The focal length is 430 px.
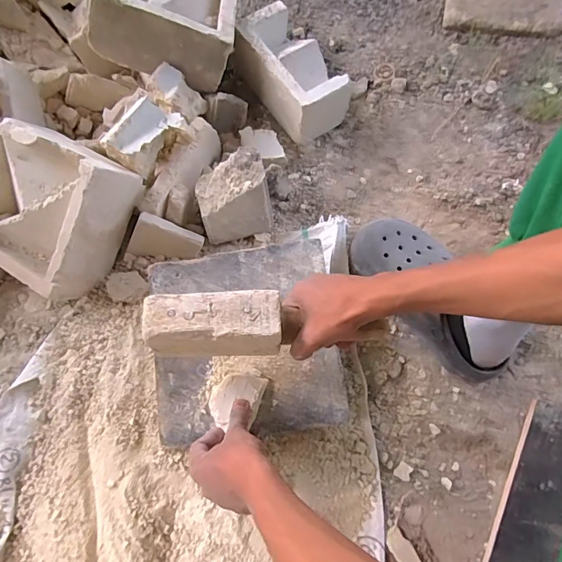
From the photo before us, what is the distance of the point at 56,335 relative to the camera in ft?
2.042

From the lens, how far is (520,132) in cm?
73.1

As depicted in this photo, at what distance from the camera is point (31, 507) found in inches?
21.91

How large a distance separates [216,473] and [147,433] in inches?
6.74

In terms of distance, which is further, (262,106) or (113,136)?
(262,106)

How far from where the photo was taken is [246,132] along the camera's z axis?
2.299ft

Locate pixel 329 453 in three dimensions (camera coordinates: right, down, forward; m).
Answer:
(0.064, 0.227, 0.566)

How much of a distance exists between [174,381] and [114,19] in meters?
0.502

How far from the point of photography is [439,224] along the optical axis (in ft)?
2.259

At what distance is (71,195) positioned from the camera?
57.3 centimetres

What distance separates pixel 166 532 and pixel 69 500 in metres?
0.126

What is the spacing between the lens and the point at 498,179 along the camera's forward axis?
27.43 inches

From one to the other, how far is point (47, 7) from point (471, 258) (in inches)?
33.79

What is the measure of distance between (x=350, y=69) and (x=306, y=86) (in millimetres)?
152

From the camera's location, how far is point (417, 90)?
0.758m

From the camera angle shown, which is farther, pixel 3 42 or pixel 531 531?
pixel 3 42

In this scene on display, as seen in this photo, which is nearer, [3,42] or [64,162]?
[64,162]

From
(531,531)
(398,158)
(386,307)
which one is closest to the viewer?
(386,307)

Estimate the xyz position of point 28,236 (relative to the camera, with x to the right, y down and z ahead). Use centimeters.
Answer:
(-36.6, -6.4, 62.5)

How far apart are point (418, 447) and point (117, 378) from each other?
1.384 ft

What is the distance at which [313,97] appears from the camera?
656 millimetres

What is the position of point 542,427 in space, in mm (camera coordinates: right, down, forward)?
(292, 164, 481)

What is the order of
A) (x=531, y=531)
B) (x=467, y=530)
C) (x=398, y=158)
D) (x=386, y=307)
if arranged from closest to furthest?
(x=386, y=307)
(x=531, y=531)
(x=467, y=530)
(x=398, y=158)
